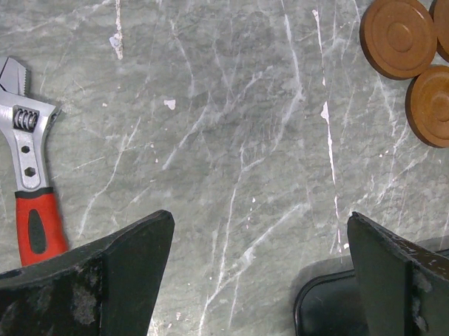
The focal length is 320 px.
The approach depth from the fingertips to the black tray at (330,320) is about 2.8 centimeters.
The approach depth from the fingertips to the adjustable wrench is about 14.3 centimeters.
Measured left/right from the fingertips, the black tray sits 7.6 centimeters right.
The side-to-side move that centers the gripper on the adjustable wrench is 22.2 centimeters left.
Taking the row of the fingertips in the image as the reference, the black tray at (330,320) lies below it.
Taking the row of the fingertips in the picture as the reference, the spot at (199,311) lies below it.
